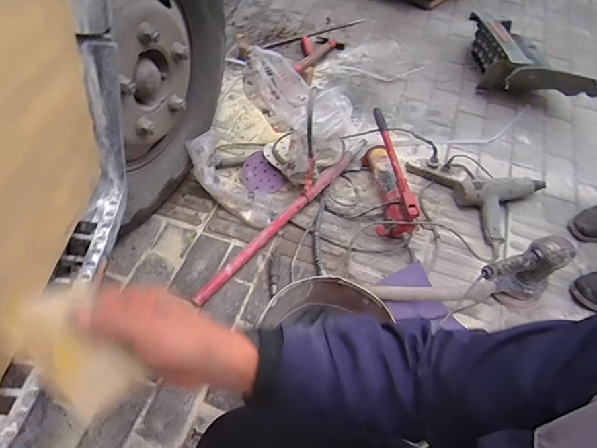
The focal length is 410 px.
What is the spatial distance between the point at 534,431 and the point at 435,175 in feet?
3.387

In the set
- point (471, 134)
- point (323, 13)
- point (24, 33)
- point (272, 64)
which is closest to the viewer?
point (24, 33)

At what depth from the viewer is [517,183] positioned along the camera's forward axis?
3.755ft

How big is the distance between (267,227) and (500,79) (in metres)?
1.003

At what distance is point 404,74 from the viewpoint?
1.524 meters

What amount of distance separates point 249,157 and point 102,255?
0.735 metres

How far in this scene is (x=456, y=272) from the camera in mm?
1060

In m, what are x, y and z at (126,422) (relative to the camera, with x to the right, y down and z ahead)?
(-0.358, 0.413, 0.856)

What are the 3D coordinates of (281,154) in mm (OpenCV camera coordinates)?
(-52, -212, 1251)

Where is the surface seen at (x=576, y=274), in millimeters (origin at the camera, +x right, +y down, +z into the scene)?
(708, 128, 1045)

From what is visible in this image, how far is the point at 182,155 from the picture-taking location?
114.1 cm

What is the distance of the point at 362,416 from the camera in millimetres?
407

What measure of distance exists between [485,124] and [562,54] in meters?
0.597

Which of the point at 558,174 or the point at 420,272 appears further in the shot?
the point at 558,174

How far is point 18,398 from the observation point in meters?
0.452

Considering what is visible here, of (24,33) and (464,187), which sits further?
(464,187)

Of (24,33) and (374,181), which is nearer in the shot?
(24,33)

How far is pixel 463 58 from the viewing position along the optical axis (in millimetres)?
1601

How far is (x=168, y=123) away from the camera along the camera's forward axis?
3.382ft

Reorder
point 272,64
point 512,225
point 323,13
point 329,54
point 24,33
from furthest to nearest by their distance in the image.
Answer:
1. point 323,13
2. point 329,54
3. point 512,225
4. point 272,64
5. point 24,33

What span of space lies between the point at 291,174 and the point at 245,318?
0.409 m

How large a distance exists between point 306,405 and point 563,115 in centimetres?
147.2

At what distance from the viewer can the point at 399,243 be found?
1.102 meters
